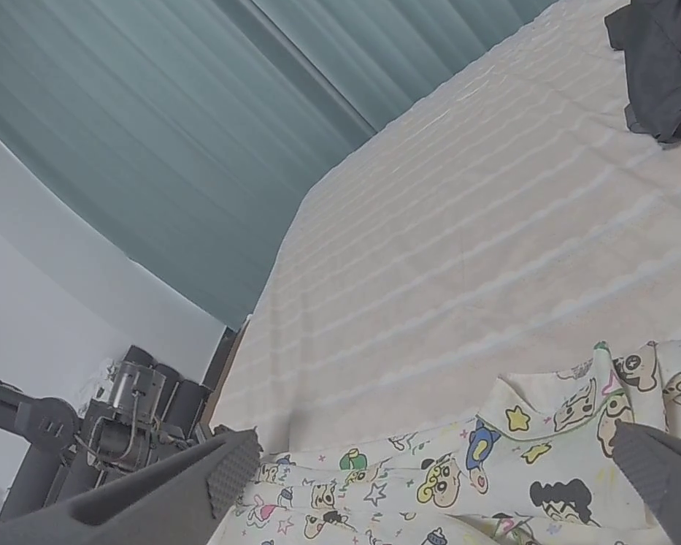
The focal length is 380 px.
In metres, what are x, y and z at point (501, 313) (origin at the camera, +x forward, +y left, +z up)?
(0.385, -0.172, -0.046)

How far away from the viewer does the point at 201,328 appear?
248.8 cm

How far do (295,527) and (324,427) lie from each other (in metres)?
0.142

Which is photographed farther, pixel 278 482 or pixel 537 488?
pixel 278 482

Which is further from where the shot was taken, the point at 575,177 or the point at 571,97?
the point at 571,97

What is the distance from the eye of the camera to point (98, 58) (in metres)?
1.529

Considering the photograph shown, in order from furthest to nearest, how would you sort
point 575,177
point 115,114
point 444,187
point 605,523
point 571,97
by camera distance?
point 115,114, point 444,187, point 571,97, point 575,177, point 605,523

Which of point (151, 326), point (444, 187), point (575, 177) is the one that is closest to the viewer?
point (575, 177)

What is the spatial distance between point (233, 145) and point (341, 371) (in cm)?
151.0

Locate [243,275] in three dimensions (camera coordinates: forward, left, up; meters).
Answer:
(2.334, 0.593, -0.019)

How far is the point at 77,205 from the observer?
2062 millimetres

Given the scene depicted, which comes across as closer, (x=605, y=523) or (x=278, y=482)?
(x=605, y=523)

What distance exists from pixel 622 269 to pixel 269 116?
1626 millimetres

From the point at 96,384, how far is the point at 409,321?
2127 mm

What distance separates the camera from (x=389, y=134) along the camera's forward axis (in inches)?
48.36

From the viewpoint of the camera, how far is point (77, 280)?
2018 millimetres

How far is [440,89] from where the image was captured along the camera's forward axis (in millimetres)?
1148

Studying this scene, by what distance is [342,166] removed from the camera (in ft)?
4.669

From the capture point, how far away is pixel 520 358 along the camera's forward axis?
331 mm

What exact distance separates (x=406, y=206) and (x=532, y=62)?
1.555 feet

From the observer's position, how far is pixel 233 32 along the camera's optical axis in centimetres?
139.7

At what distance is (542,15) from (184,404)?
252.6cm

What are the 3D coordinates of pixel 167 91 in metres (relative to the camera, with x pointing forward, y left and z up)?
(1.616, 0.833, 0.807)
